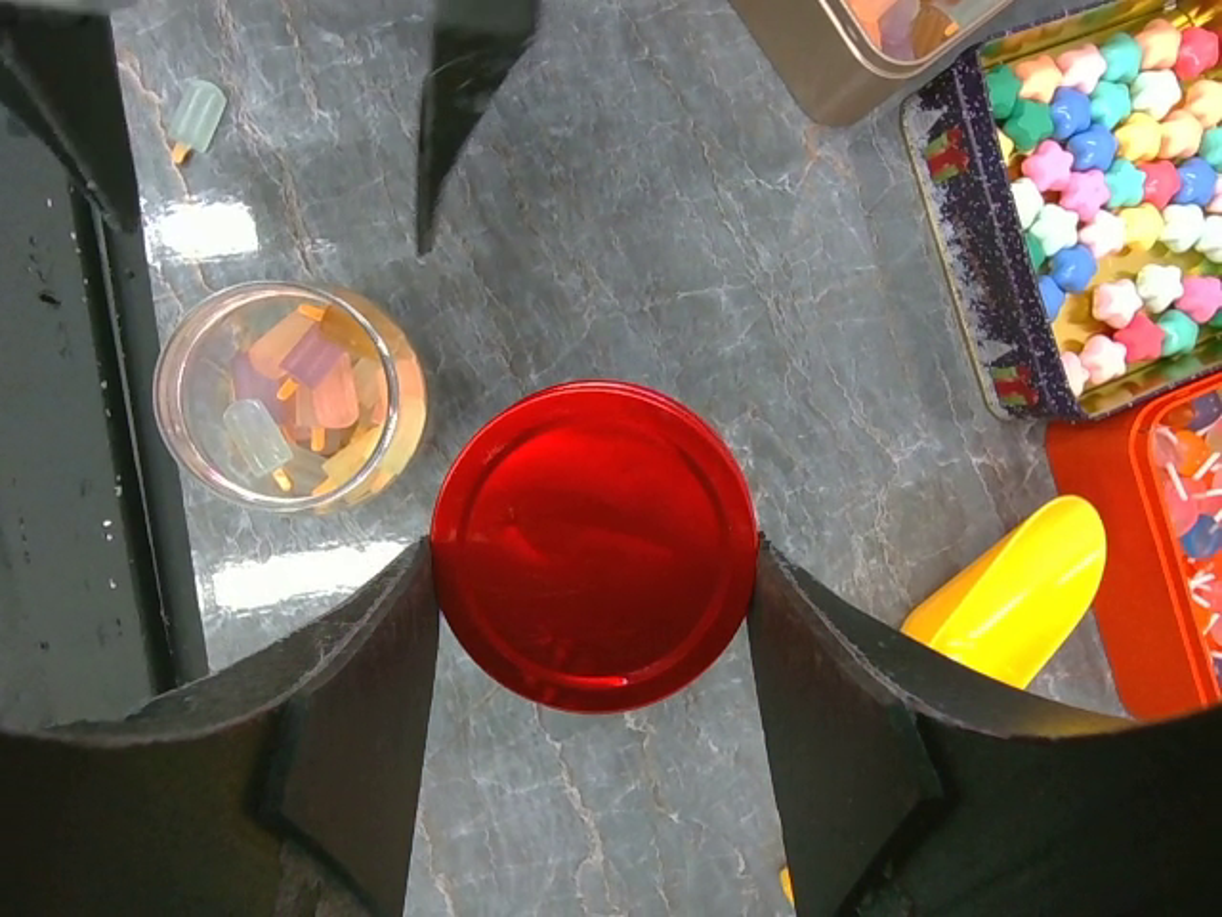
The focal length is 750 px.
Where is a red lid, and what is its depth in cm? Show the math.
Position in the image: (596, 539)
Endpoints: (594, 383), (594, 711)
Apparent size = 711 - 383 = 328 px
True size ~ 6.5 cm
Distance from the camera = focal length * true size / apparent size = 750 * 6.5 / 328 = 14.9 cm
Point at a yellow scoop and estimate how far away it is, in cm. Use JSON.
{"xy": [1003, 616], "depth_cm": 32.6}
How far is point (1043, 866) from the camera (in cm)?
5.6
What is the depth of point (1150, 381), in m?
0.362
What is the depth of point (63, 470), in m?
0.304
